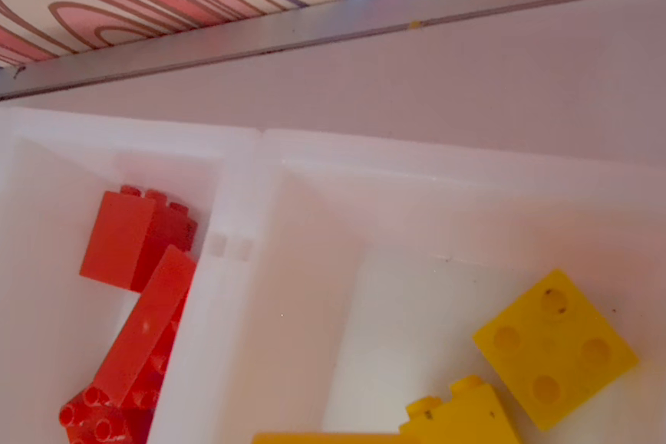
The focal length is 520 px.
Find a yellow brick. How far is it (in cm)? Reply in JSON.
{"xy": [550, 343], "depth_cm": 14.6}
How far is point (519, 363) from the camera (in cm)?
14.9
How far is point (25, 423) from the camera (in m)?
0.226
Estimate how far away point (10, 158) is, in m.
0.208
